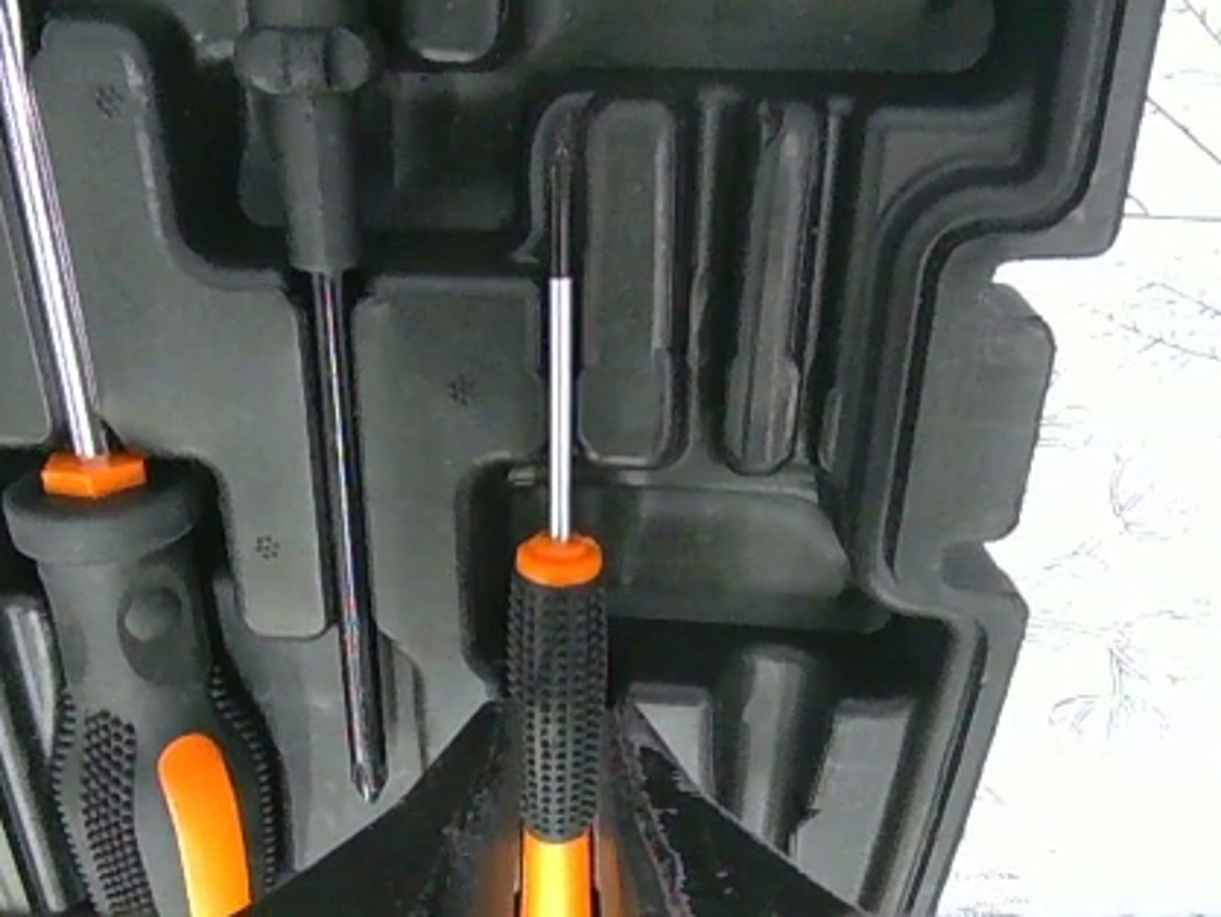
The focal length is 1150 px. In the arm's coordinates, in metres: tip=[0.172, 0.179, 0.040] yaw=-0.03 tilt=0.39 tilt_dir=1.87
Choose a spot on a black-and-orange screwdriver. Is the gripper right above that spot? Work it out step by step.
Black-and-orange screwdriver: pixel (556, 617)
Going straight down, the gripper lands at: (558, 722)
Gap right in the picture ≈ 0.000 m
Gap up in the picture ≈ 0.015 m
Picture right, in the arm's axes = (cos(yaw), sin(yaw)) = (cos(-0.03), sin(-0.03)) = (1.000, -0.030)
Picture up, in the arm's axes = (-sin(yaw), cos(yaw)) = (0.030, 1.000)
Move = gap right × picture right + gap up × picture up = 0.000 × (1.000, -0.030) + 0.015 × (0.030, 1.000) = (0.000, 0.015) m
Goal = tip + move = (0.172, 0.179) + (0.000, 0.015) = (0.172, 0.194) m
Length of the move = √(0.000² + 0.015²) = 0.015 m
Lined up (within 0.02 m)? 0.015 < 0.02, so yes
